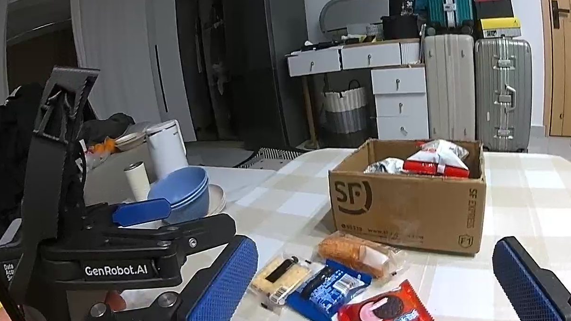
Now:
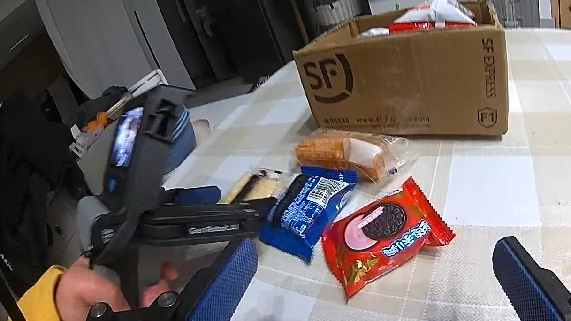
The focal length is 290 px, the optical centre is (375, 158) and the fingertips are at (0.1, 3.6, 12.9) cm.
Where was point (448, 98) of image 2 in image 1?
[439, 225]
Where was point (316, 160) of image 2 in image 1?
[336, 256]
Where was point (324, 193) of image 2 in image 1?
[347, 286]
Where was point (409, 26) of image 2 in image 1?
[418, 165]
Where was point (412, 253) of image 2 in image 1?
out of view
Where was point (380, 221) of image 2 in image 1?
[385, 307]
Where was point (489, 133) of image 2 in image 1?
[465, 251]
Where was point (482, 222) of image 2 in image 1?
[452, 313]
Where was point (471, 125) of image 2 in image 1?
[453, 245]
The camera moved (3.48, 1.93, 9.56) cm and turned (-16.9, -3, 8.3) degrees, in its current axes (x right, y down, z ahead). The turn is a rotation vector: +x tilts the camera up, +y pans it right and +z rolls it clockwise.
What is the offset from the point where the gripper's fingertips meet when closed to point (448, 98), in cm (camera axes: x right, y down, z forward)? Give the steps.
In image 1: (439, 225)
Lens distortion: too large to triangulate
Estimated depth: about 24.2 cm
Right of the camera: about 6.4 cm
Down from the camera: about -5.2 cm
From the fingertips = (right, down, depth) - fingertips = (6.4, -5.2, 24.2) - (0.1, 3.6, 12.9) = (6.3, -8.8, 11.3) cm
Would closing now pinch that exact spot? no
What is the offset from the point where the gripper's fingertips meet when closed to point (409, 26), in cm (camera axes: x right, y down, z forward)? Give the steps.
In image 1: (418, 165)
Lens distortion: too large to triangulate
Estimated depth: about 26.0 cm
Right of the camera: about 3.3 cm
Down from the camera: about -12.8 cm
From the fingertips = (right, down, depth) - fingertips = (3.3, -12.8, 26.0) - (0.1, 3.6, 12.9) = (3.2, -16.4, 13.1) cm
Would closing now pinch that exact spot? no
